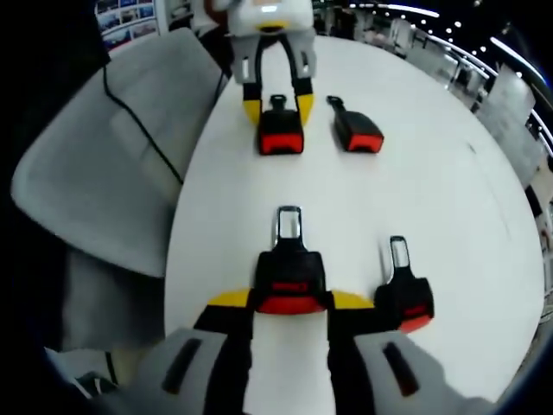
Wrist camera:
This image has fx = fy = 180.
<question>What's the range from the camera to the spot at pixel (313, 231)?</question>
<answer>16.1cm</answer>
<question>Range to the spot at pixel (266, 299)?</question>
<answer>11.0cm</answer>
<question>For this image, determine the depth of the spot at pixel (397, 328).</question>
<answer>9.3cm</answer>
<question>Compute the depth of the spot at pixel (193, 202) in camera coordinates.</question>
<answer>17.6cm</answer>
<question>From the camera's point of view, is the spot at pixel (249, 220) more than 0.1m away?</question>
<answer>yes</answer>
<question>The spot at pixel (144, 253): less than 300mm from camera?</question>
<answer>yes</answer>
